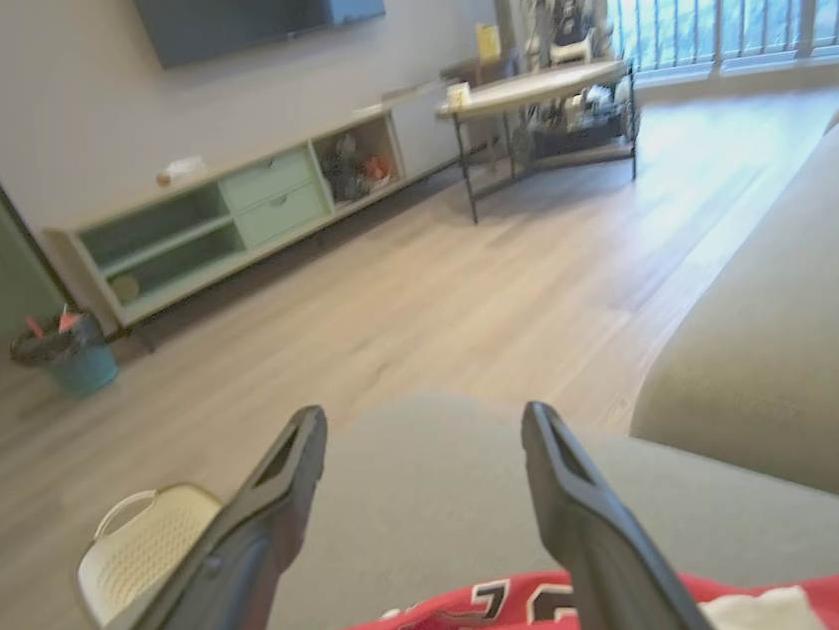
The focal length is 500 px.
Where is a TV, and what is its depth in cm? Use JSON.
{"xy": [212, 15], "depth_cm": 180.9}
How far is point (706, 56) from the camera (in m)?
2.52
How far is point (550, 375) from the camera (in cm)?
109.0
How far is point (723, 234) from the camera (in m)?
1.35
